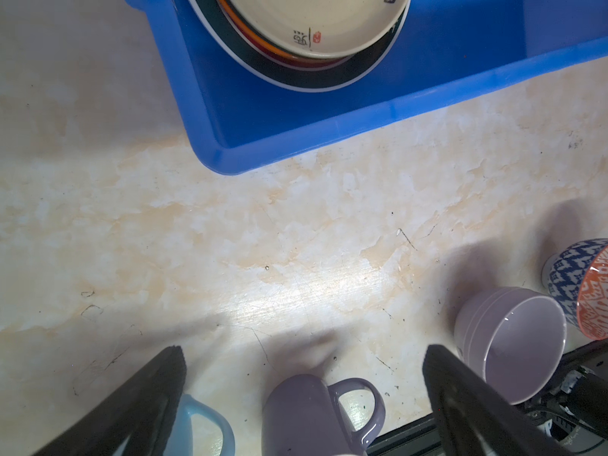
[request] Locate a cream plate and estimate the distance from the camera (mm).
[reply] 308,23, 179 mm
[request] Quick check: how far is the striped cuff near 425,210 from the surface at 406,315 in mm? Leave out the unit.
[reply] not in view
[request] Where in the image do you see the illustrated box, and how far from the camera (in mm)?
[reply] no illustrated box in this image
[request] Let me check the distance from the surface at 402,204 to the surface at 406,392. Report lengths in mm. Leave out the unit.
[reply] 219
